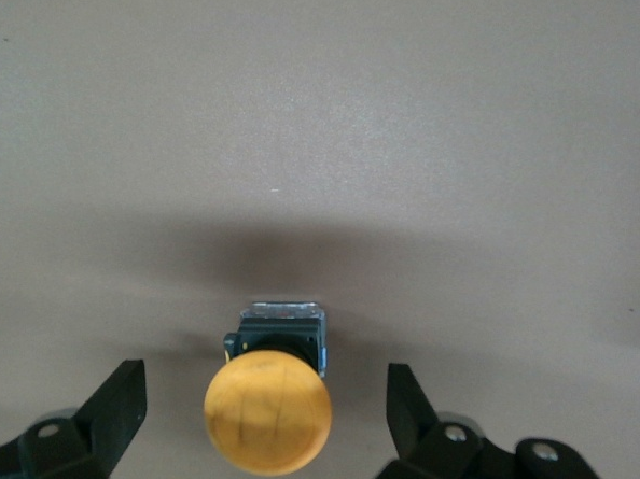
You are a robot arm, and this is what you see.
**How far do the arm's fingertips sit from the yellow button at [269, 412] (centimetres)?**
4 centimetres.

